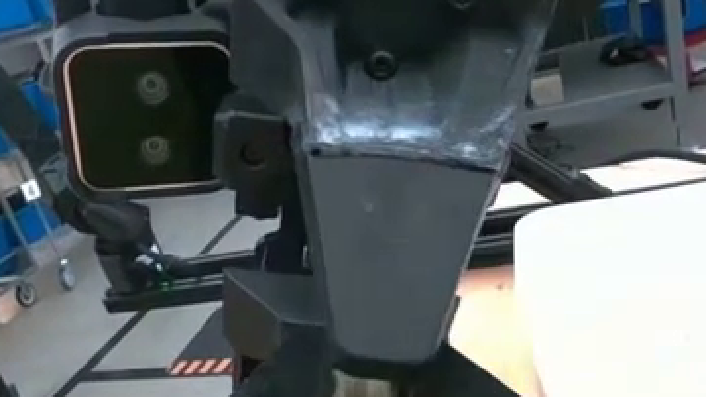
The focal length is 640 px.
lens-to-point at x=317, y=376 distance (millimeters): 84
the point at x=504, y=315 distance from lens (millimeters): 467
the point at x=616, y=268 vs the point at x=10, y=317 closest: point at x=616, y=268
